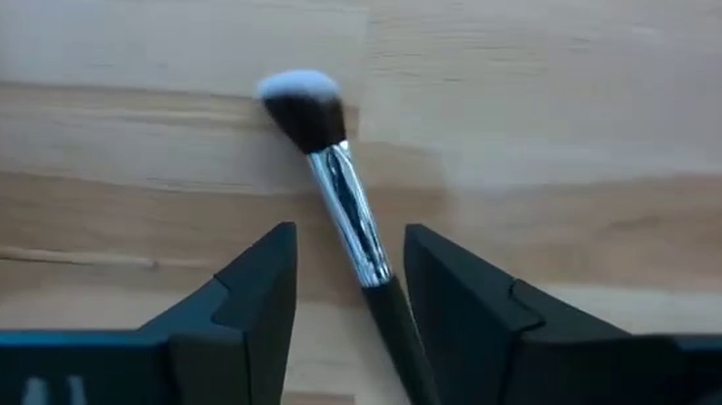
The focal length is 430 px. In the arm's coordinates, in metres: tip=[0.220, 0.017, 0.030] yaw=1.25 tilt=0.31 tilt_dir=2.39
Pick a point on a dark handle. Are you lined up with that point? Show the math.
Dark handle: at (384, 297)
Spot straight below the gripper: (341, 226)
Error right in the image ~ 0.013 m
Error up in the image ~ -0.024 m
Image right, in the arm's axes = (cos(yaw), sin(yaw)) = (cos(1.25), sin(1.25)) = (0.315, 0.949)
Image up, in the arm's axes = (-sin(yaw), cos(yaw)) = (-0.949, 0.315)
Move = error right * image right + error up * image up = 0.013 * (0.315, 0.949) + (-0.024) * (-0.949, 0.315) = (0.027, 0.005) m
Goal = tip + move = (0.220, 0.017) + (0.027, 0.005) = (0.247, 0.022) m
Length of the move = sqrt(0.027**2 + 0.005**2) = 0.027 m
Lined up (within 0.02 m)? 0.027 >= 0.02, so no
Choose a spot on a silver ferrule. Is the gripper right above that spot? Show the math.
Silver ferrule: at (331, 162)
Spot straight below the gripper: (341, 226)
Error right in the image ~ -0.003 m
Error up in the image ~ 0.020 m
Image right, in the arm's axes = (cos(yaw), sin(yaw)) = (cos(1.25), sin(1.25)) = (0.315, 0.949)
Image up, in the arm's axes = (-sin(yaw), cos(yaw)) = (-0.949, 0.315)
Move = error right * image right + error up * image up = -0.003 * (0.315, 0.949) + 0.020 * (-0.949, 0.315) = (-0.020, 0.003) m
Goal = tip + move = (0.220, 0.017) + (-0.020, 0.003) = (0.200, 0.020) m
Length of the move = sqrt((-0.020)**2 + 0.003**2) = 0.02022 m
Lined up (within 0.02 m)? 0.02022 >= 0.02, so no
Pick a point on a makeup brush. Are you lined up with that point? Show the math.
Makeup brush: at (298, 94)
Spot straight below the gripper: (341, 226)
Error right in the image ~ -0.013 m
Error up in the image ~ 0.040 m
Image right, in the arm's axes = (cos(yaw), sin(yaw)) = (cos(1.25), sin(1.25)) = (0.315, 0.949)
Image up, in the arm's axes = (-sin(yaw), cos(yaw)) = (-0.949, 0.315)
Move = error right * image right + error up * image up = -0.013 * (0.315, 0.949) + 0.040 * (-0.949, 0.315) = (-0.042, 0.000) m
Goal = tip + move = (0.220, 0.017) + (-0.042, 0.000) = (0.178, 0.017) m
Length of the move = sqrt((-0.042)**2 + 0.000**2) = 0.042 m
Lined up (within 0.02 m)? 0.042 >= 0.02, so no
